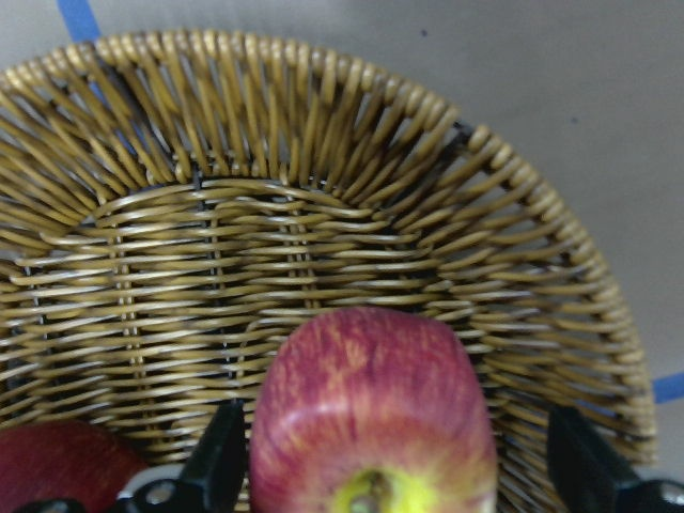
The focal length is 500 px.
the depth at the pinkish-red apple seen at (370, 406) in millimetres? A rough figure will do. About 111 millimeters
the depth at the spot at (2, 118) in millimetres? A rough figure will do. About 126 millimeters
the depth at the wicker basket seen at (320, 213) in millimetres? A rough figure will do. About 158 millimeters
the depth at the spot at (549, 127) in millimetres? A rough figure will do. About 159 millimeters
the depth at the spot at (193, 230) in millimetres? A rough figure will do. About 159 millimeters
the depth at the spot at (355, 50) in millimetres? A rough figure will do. About 155 millimeters
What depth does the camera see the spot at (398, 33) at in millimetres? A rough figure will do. About 154 millimeters
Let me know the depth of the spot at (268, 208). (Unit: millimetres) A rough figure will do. About 157 millimeters
